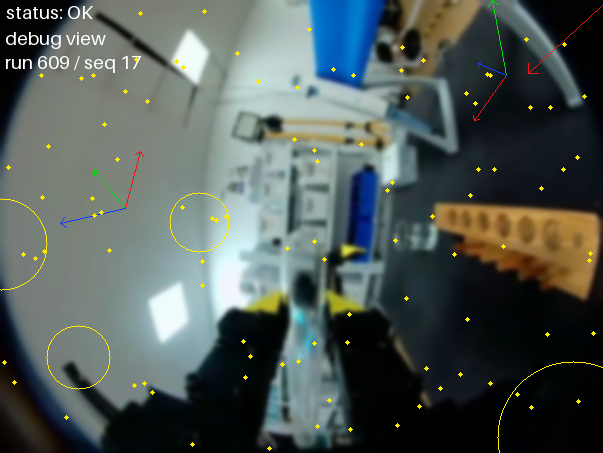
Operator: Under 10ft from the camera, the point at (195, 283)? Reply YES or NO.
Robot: YES
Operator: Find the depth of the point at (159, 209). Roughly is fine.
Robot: roughly 5ft
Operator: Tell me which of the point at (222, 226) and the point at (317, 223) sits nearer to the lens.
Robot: the point at (317, 223)
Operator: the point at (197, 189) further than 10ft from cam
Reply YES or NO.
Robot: NO
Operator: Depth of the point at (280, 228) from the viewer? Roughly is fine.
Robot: roughly 6ft
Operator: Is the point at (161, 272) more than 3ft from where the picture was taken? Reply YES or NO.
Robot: YES
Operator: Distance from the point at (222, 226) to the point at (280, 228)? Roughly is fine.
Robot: roughly 4ft
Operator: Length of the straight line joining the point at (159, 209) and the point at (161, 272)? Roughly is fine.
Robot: roughly 2ft
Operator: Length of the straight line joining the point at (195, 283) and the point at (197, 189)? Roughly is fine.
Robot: roughly 4ft
